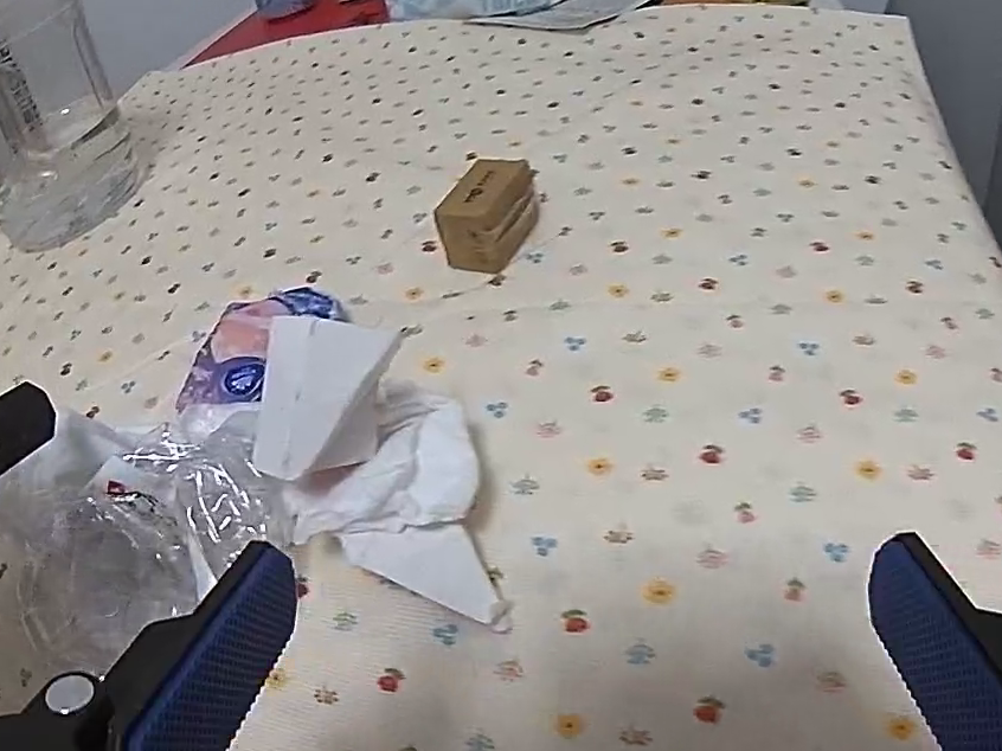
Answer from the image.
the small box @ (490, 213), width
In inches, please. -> 1.5 inches.
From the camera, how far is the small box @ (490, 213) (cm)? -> 30.3 centimetres.
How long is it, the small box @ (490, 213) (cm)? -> 5.6 centimetres.
